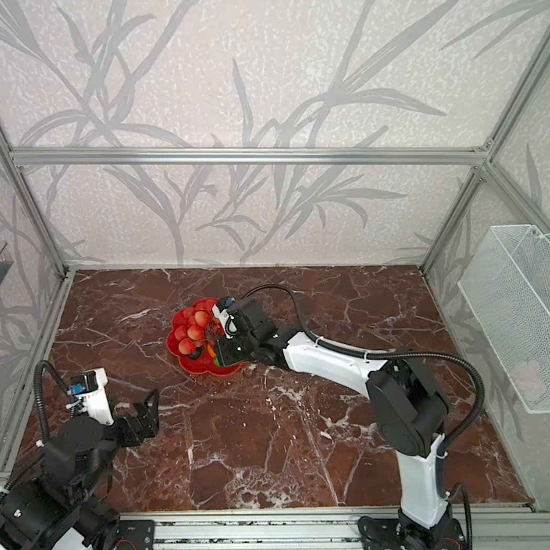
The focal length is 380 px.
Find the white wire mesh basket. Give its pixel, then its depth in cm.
(539, 341), 81.3 cm
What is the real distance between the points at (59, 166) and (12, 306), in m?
0.390
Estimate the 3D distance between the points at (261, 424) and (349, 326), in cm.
39.1
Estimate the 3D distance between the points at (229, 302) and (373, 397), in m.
0.397
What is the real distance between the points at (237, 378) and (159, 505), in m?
0.340
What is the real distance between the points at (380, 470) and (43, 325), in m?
0.989
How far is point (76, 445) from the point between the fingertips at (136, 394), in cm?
22.4
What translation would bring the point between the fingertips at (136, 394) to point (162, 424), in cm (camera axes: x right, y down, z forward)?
1.6, 12.0, 19.6
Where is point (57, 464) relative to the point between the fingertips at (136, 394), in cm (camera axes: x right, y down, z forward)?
-4.9, 3.6, -22.3
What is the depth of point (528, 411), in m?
0.728
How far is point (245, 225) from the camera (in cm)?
116.2
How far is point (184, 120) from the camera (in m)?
0.918
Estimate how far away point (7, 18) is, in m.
0.753
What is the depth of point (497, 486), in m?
0.826
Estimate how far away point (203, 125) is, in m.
0.926
